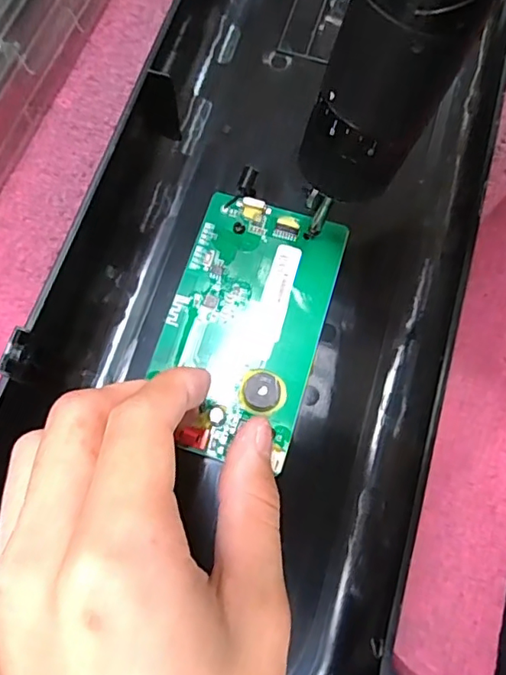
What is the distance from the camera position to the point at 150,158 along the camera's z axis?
24.0cm

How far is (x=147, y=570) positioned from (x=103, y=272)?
5.54 inches

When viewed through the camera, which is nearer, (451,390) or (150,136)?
(451,390)

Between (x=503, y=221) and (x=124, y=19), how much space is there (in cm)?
20.8

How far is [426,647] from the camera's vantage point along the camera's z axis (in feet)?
0.625

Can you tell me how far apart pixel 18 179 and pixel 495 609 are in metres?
0.260

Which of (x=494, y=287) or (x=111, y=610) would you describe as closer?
(x=111, y=610)

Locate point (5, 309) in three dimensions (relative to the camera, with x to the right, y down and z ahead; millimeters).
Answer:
(-102, -11, 222)

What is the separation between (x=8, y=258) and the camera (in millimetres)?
230

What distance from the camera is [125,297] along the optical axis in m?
0.222

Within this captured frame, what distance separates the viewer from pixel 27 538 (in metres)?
0.121

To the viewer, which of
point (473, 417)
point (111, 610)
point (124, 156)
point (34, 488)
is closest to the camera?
point (111, 610)

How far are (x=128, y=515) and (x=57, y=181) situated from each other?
0.581ft

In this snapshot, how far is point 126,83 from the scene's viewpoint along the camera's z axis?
10.28 inches

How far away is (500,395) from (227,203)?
0.450ft

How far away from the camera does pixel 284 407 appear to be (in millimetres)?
206

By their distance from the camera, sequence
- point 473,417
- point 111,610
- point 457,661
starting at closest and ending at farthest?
1. point 111,610
2. point 457,661
3. point 473,417

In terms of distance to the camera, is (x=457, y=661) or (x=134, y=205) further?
(x=134, y=205)

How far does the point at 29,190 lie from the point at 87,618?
0.193 metres

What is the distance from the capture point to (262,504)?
15.3cm

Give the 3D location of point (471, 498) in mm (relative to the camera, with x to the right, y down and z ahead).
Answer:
(82, 61, 205)

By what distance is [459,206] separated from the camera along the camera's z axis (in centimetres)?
21.7

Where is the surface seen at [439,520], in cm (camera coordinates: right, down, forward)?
(6.9, 6.8, 20.3)
